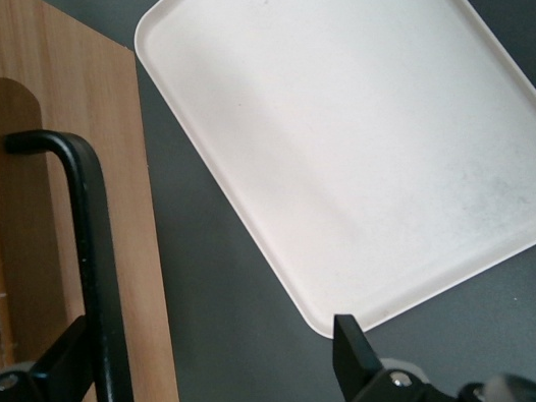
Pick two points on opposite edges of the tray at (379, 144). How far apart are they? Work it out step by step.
Actual size ≈ 26.9 cm
Opposite edges: (225, 192), (486, 27)
Size in pixels = √((486 − 225)² + (192 − 27)²) = 309 px
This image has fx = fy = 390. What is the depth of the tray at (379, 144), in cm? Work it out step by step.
Depth = focal length × actual size / size in pixels = 390 × 26.9 / 309 = 34.0 cm
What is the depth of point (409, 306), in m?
0.351
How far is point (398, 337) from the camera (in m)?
0.362
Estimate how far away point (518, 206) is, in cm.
32.7
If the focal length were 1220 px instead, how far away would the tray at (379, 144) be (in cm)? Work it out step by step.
Depth = focal length × actual size / size in pixels = 1220 × 26.9 / 309 = 106.2 cm
